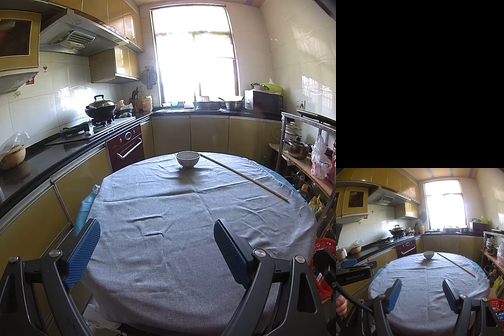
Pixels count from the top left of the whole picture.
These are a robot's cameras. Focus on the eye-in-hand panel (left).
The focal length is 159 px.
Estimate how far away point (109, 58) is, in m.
1.237
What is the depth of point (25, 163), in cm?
61.4
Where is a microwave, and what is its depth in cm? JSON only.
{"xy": [263, 100], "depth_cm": 137.6}
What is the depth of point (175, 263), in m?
0.323
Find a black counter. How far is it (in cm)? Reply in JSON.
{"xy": [34, 165], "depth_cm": 55.1}
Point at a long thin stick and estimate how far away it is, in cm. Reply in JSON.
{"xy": [244, 176], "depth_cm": 62.0}
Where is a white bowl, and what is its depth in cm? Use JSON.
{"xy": [188, 159], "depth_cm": 69.5}
